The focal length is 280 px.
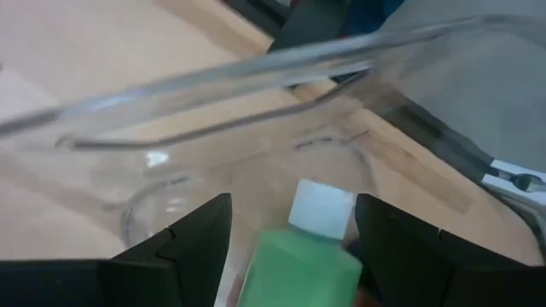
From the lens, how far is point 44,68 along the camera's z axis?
0.480 ft

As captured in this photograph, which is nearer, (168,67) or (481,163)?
(168,67)

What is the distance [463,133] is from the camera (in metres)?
0.176

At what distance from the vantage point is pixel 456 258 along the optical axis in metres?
0.061

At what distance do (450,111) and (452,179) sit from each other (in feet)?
0.143

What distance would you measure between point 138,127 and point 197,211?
0.091 metres

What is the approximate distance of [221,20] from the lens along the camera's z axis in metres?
0.160

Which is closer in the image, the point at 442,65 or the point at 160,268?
the point at 160,268

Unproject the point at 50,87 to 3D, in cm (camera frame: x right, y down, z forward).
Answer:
(-12.0, -3.7, 14.7)

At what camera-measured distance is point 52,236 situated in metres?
0.144

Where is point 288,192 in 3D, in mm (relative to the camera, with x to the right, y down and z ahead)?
(8, 21, 161)

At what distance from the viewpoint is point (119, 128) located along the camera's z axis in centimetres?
15.0

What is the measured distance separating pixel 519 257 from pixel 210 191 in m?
0.202

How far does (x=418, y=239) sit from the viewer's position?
0.230 ft

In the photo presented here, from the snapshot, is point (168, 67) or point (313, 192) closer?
point (313, 192)

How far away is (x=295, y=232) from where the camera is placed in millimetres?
129

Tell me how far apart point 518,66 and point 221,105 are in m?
0.197

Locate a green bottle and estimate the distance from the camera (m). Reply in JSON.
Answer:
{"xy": [300, 264], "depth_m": 0.114}
